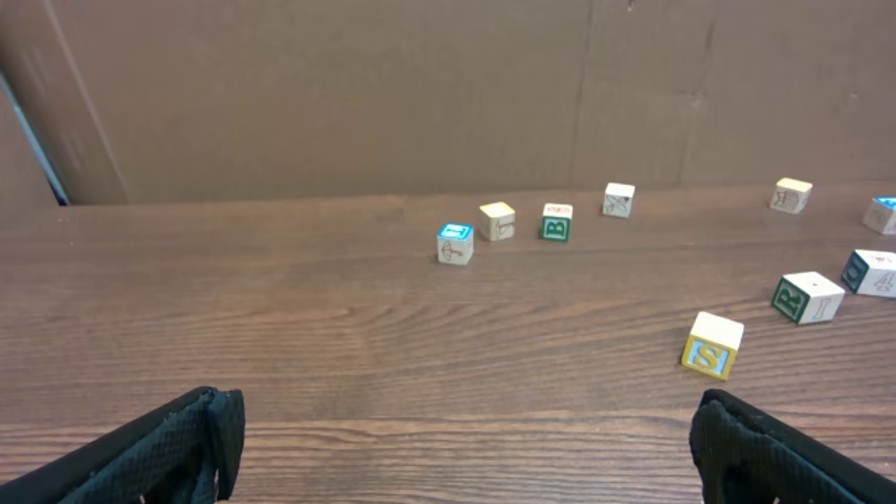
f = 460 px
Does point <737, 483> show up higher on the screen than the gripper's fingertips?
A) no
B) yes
A
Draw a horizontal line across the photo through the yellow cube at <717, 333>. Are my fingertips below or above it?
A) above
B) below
B
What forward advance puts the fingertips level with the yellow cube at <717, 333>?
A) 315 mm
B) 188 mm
B
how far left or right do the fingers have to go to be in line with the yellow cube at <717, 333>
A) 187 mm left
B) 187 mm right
B
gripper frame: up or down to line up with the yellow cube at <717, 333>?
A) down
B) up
A
